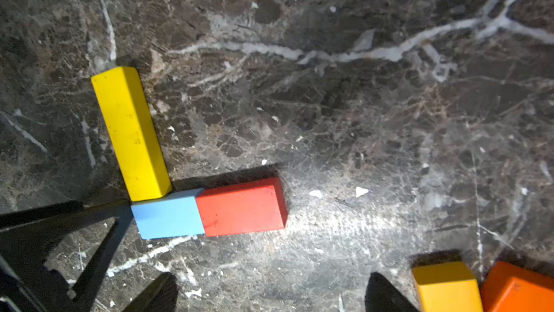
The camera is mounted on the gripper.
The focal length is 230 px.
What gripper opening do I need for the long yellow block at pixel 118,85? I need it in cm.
3 centimeters.
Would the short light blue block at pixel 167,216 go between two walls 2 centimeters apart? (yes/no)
No.
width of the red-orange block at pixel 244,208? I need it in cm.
3 centimeters.
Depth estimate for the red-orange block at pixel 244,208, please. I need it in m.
0.15 meters.
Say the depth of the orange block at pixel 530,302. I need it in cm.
12 centimeters.
